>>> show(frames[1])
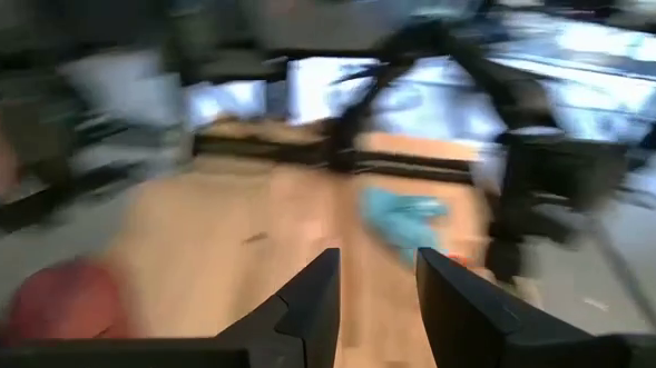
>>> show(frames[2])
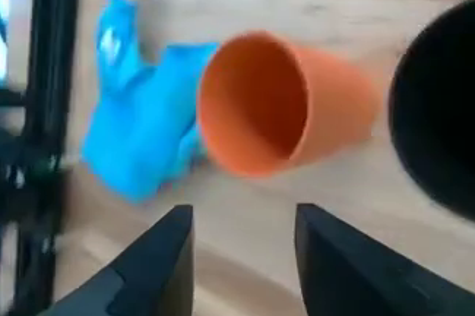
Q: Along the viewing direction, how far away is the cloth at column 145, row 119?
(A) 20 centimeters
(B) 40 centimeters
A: (B)
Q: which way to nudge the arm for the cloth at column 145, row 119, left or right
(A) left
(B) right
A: (A)
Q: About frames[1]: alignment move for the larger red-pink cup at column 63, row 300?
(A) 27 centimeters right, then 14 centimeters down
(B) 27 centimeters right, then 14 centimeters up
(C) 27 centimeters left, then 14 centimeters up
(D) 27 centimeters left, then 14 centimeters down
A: (D)
